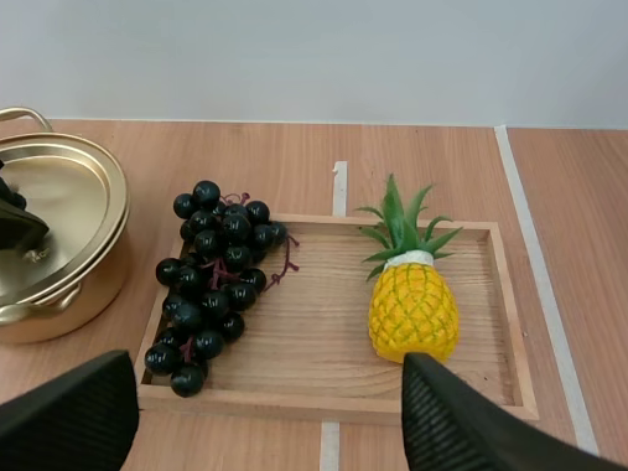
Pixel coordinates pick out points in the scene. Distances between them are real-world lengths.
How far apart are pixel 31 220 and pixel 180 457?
0.588ft

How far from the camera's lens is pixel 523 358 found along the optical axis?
31.1 cm

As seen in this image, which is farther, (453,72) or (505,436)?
(453,72)

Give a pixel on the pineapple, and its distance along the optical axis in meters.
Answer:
(415, 309), 0.291 meters

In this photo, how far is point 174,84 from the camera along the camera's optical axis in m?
0.48

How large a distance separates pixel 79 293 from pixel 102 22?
258mm

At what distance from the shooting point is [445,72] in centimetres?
45.2

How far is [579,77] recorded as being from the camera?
444mm

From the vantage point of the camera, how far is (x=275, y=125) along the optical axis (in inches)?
19.97

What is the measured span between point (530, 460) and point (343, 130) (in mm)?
456

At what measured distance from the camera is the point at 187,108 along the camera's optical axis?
50.7cm

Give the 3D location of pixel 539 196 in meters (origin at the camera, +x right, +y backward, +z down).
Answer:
(0.206, -0.432, -0.036)

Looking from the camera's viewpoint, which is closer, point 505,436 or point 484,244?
point 505,436

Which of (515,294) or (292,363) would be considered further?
(515,294)

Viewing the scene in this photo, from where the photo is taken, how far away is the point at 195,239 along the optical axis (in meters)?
0.35

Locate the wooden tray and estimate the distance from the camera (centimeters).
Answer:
(325,402), 30.0 centimeters

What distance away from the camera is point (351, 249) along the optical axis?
0.39m

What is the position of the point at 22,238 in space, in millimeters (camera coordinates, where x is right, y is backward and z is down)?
(-187, -310, 2)
